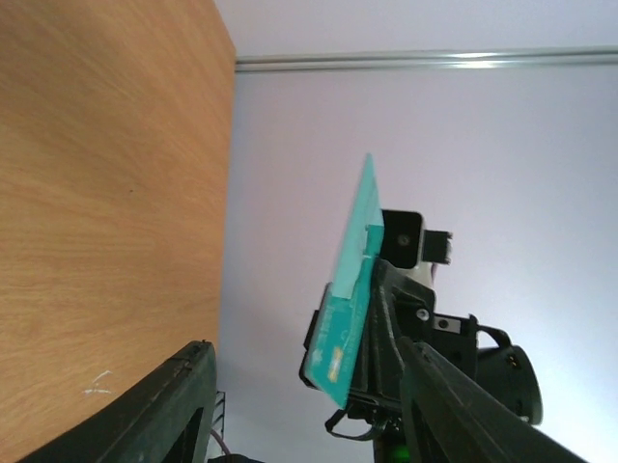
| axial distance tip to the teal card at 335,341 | 3.2 cm |
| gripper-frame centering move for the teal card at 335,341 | right by 0.9 cm and down by 2.3 cm |
